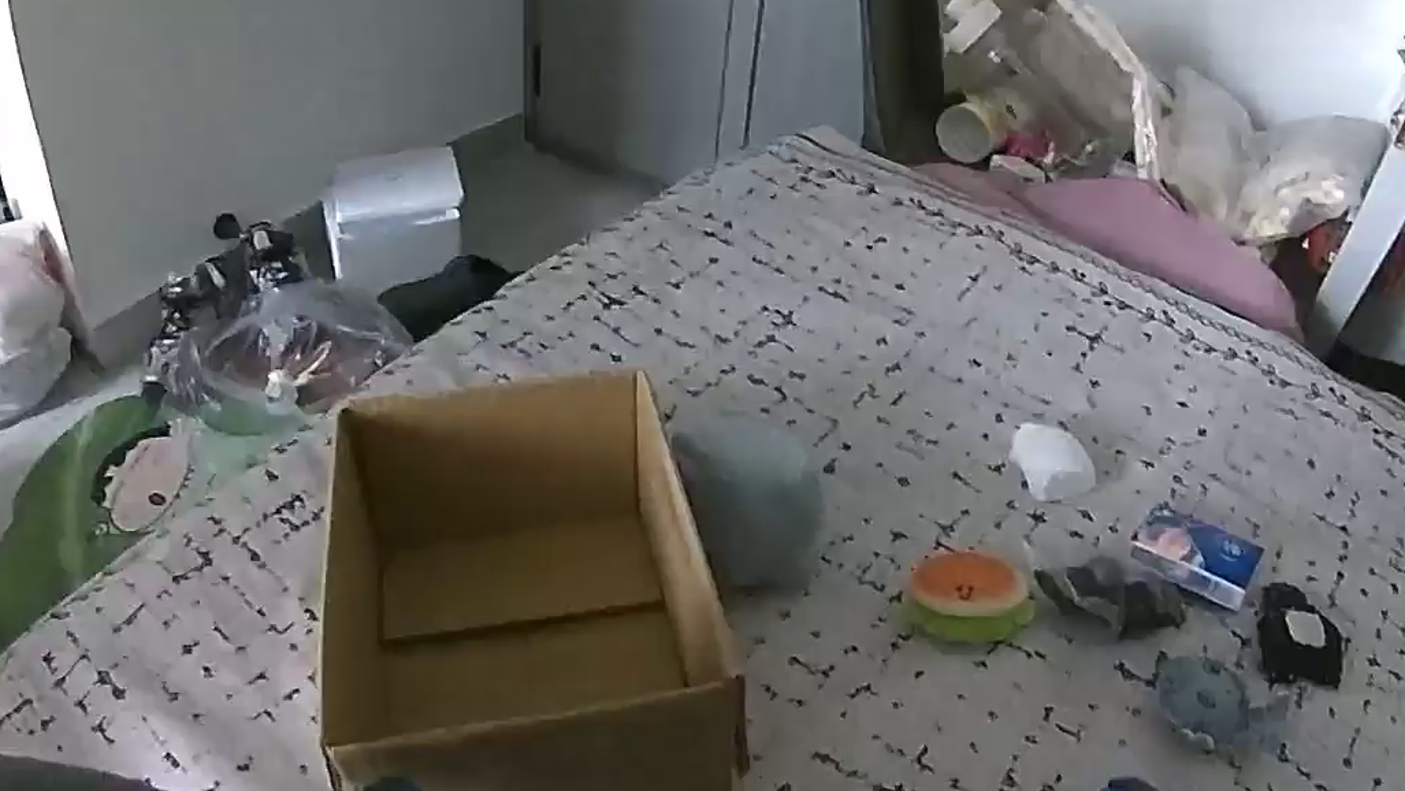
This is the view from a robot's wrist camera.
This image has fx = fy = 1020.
Query: After exchanging the two side halves of this picture, would the left half contain the white wad?
Result: yes
Query: If this image were projected onto a see-through screen, is the white wad on the right or left for viewers on the projector's side?
Result: right
